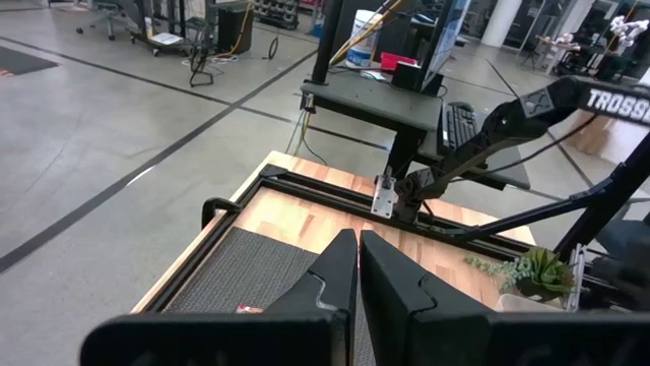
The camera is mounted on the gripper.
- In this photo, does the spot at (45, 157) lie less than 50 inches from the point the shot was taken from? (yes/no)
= No
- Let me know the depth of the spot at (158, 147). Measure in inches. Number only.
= 93.2
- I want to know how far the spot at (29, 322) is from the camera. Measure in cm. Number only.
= 124.2
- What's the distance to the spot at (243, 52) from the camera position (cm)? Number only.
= 454.1
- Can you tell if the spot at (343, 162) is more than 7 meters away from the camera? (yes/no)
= No
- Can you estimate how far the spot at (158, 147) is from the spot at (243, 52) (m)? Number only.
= 2.685
